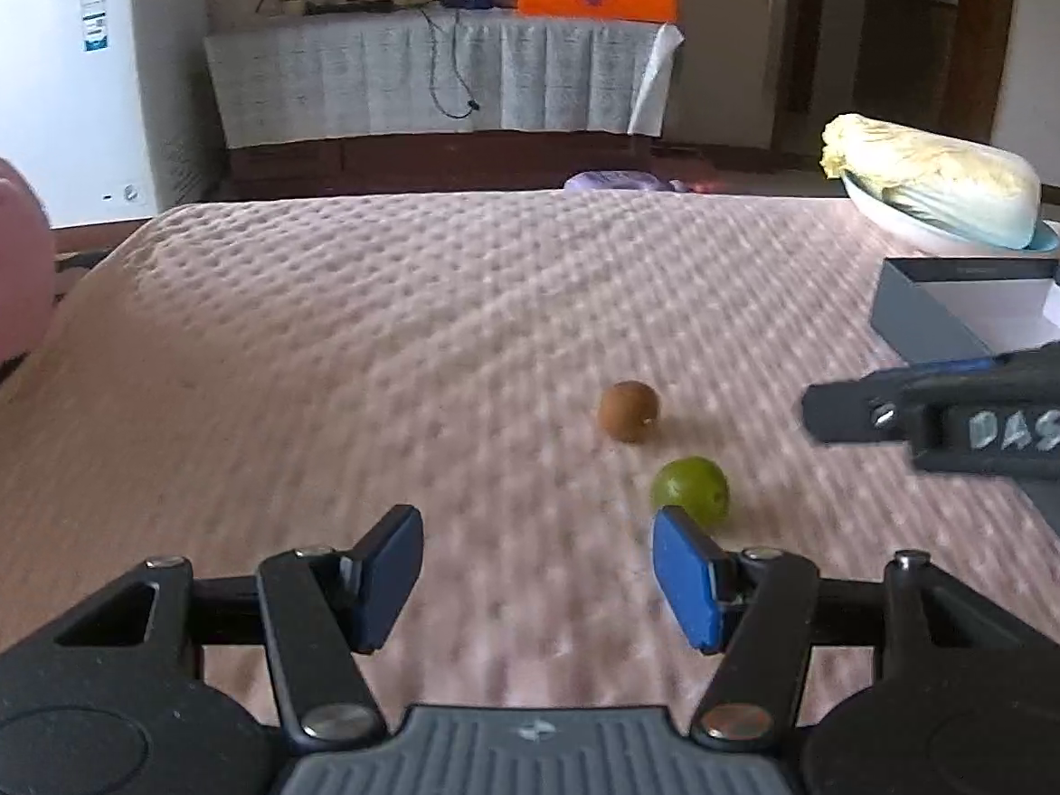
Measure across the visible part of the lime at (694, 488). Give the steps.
True span: about 2.7 cm
Endpoints: (657, 473), (729, 503)
Apparent span = sqrt((729 - 657)^2 + (503 - 473)^2) = 78 px
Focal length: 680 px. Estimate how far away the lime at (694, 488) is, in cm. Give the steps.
Depth = focal length * true span / apparent span = 680 * 2.7 / 78 = 23.5 cm
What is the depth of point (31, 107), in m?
1.243
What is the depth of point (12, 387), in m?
0.263
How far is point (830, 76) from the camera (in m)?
3.103
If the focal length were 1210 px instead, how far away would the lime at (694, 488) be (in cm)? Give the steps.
Depth = focal length * true span / apparent span = 1210 * 2.7 / 78 = 41.9 cm
